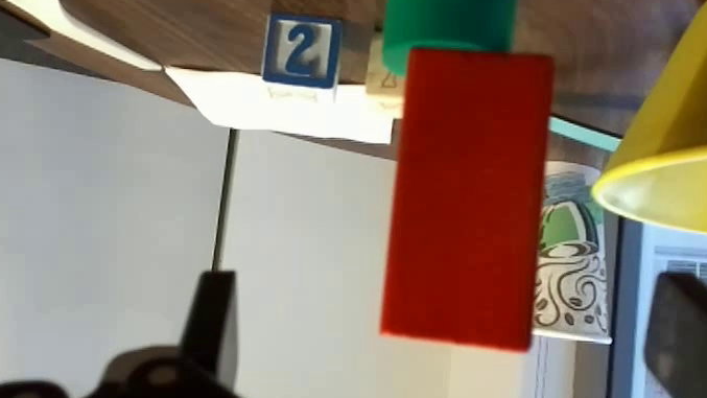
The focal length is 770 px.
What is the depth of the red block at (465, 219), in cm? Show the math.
True size ≈ 5.9 cm
Endpoints: (455, 342), (480, 53)
Size in pixels = sqrt((480 - 455)^2 + (342 - 53)^2) = 290 px
Distance from the camera = focal length * true size / size in pixels = 770 * 5.9 / 290 = 15.7 cm
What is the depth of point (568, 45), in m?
0.310
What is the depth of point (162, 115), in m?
1.684
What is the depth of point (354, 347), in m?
1.766
